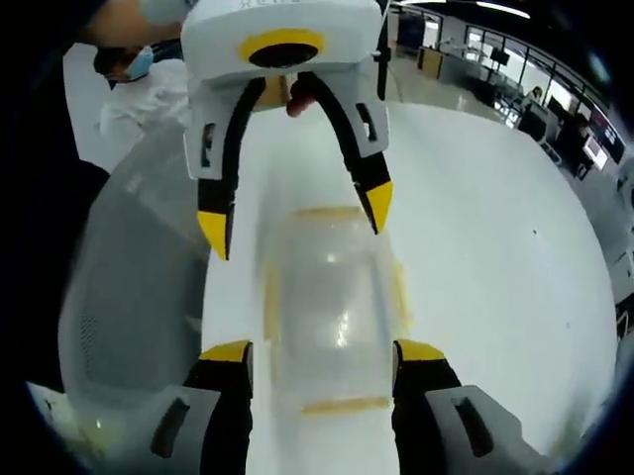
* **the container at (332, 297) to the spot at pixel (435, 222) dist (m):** 0.19
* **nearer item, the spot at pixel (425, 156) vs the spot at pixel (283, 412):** spot at pixel (283, 412)
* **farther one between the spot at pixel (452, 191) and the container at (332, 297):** spot at pixel (452, 191)
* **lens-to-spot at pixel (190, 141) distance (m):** 0.09
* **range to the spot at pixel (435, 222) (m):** 0.28
